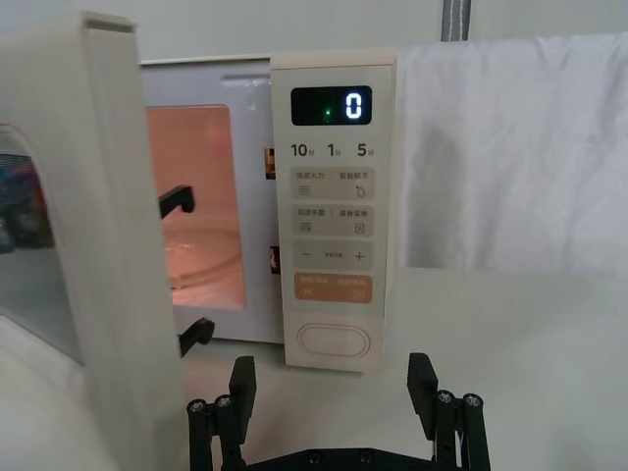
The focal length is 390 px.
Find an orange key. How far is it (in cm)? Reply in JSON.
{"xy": [334, 289], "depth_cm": 29.1}
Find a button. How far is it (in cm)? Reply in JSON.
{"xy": [334, 340], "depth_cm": 30.7}
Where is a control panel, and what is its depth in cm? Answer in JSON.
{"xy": [332, 211], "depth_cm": 27.2}
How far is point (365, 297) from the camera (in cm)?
28.9
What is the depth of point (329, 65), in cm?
24.6
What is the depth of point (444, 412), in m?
0.143
